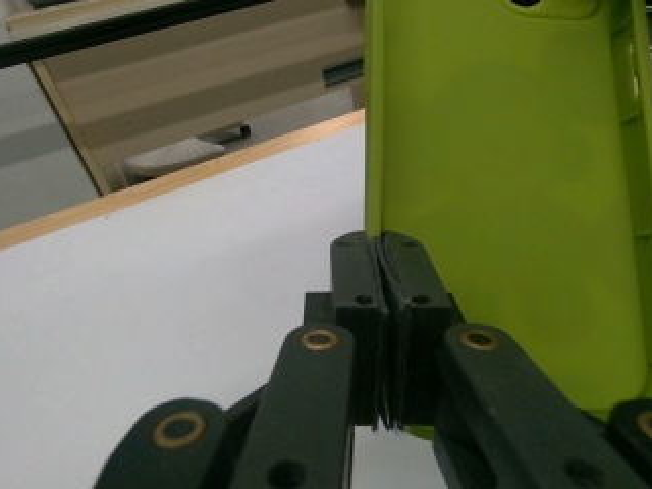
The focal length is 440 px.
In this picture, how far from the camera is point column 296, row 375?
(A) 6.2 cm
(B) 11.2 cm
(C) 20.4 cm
(A) 6.2 cm
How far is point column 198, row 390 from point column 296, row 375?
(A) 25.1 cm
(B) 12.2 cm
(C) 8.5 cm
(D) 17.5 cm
(D) 17.5 cm
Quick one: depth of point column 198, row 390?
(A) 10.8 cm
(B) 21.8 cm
(B) 21.8 cm
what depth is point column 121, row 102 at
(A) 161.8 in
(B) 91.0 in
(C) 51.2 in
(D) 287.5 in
(C) 51.2 in
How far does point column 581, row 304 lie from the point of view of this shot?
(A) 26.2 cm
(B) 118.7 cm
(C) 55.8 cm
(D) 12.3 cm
(D) 12.3 cm
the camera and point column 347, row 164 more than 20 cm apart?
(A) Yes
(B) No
(A) Yes
